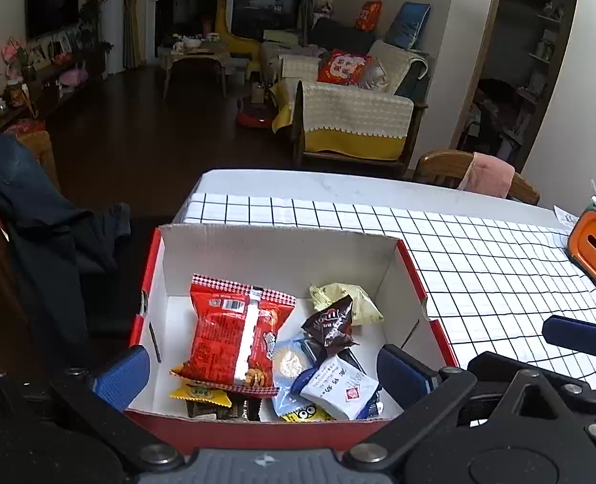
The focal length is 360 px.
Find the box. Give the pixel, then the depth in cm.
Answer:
(277, 251), 40.5 cm

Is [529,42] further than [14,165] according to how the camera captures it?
Yes

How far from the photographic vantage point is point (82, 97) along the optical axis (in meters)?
2.991

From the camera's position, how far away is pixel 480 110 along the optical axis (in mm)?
3262

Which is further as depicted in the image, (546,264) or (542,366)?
(546,264)

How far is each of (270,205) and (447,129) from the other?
2.122 metres

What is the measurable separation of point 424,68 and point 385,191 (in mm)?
1743

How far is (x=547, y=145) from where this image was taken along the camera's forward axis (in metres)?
1.193

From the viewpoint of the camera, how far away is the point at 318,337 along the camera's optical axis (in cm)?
36.3

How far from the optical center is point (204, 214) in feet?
1.850

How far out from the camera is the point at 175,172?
2.026m

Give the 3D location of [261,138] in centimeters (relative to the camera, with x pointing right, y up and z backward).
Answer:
(-25.7, 75.5, -252.6)

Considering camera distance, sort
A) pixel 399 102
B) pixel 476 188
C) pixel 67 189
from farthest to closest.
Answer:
pixel 399 102 > pixel 67 189 > pixel 476 188

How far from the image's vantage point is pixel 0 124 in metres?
1.656

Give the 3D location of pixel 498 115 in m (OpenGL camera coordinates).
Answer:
(2.073, 1.304, -3.100)

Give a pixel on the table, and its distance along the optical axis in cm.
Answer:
[482,251], 62.4 cm

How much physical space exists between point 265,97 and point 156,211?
1.603m

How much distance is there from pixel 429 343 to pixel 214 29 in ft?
15.906

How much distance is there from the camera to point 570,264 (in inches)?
26.10
